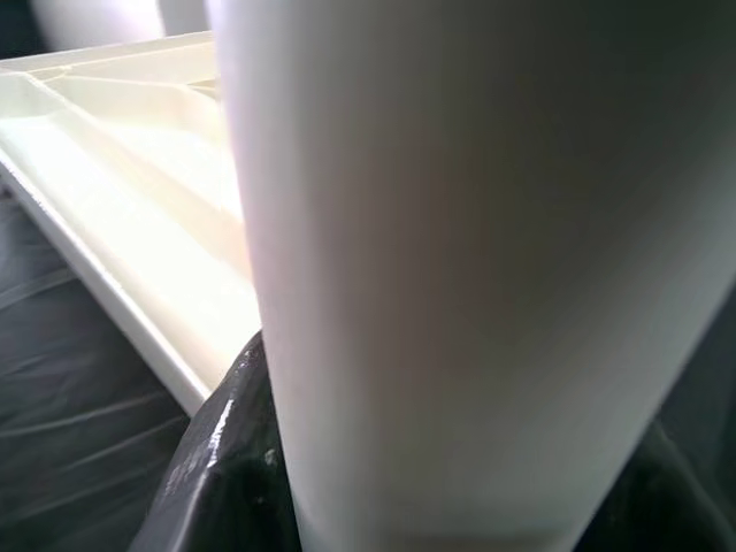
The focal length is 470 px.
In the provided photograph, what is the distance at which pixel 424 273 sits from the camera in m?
0.049

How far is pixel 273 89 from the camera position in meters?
0.050

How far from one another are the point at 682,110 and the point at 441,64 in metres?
0.022

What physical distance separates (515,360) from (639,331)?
1.5 cm

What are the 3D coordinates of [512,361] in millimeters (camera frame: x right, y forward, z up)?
(16, 52, -10)

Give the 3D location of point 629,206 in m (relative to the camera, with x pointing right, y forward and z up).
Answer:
(0.025, 0.045, 0.006)

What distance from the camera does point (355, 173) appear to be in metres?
0.047

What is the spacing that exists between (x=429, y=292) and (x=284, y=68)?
28 mm

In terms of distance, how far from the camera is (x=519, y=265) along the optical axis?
0.047 m

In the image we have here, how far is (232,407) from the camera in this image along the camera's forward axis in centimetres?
6.3

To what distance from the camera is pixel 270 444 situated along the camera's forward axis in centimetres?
6.0

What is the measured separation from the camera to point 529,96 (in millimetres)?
40

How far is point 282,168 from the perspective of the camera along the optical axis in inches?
2.08

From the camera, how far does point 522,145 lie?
4.2cm

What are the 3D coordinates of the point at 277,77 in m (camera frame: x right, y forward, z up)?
(-0.009, 0.049, 0.020)

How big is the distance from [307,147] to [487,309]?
2.6 cm

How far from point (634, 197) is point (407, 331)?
2.6 centimetres

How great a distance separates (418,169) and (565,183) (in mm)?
14
